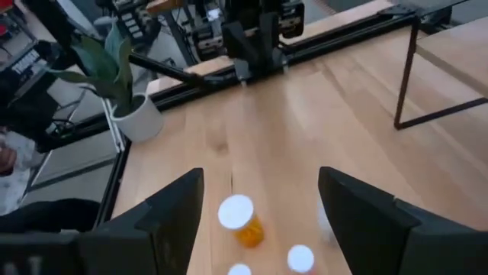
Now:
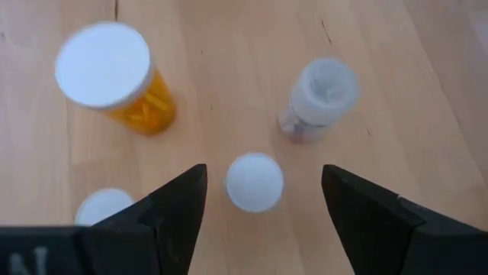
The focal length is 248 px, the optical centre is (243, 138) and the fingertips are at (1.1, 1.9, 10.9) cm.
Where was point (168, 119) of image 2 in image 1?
[260, 238]
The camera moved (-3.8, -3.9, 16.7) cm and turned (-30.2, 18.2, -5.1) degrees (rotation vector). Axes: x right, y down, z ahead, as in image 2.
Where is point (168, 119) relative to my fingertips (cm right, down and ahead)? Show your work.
In image 1: (260, 238)
Lens distortion: small
Without the rotation = (260, 238) rotated by (30.2, -18.2, 5.1) degrees = (177, 100)
Parallax in y = 100 − 119 = -19 px
Pixels from centre = 100 − 138 = -38 px
Depth = (focal length × move down − pixels from centre × move ahead) ÷ parallax = (248 × (-3.9) − (-38) × 16.7) ÷ (-19) = (-967.2 − (-634.6)) ÷ (-19) = -332.6 ÷ (-19) = 17.5 cm
Right of the camera = (x − centre x) × depth ÷ focal length = (168 − 243) × 17.5 ÷ 248 = -5.3 cm
Down from the camera = (y − centre y) × depth ÷ focal length = (119 − 138) × 17.5 ÷ 248 = -1.3 cm
From the fingertips = (right, down, depth) − fingertips = (-5.3, -1.3, 17.5) − (1.1, 1.9, 10.9) = (-6.4, -3.2, 6.6) cm
Would closing now pinch that exact spot? no
